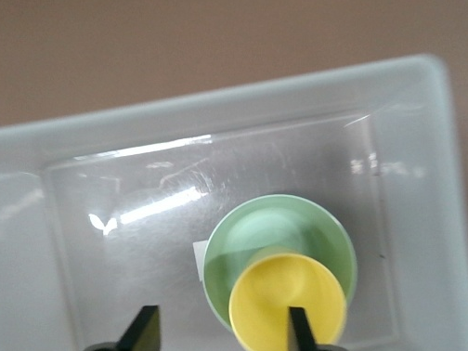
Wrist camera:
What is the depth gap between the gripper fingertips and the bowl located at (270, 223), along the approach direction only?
Around 162 mm.
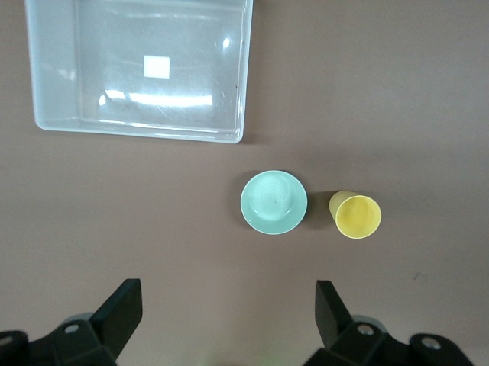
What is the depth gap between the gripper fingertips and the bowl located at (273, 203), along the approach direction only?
Around 400 mm.
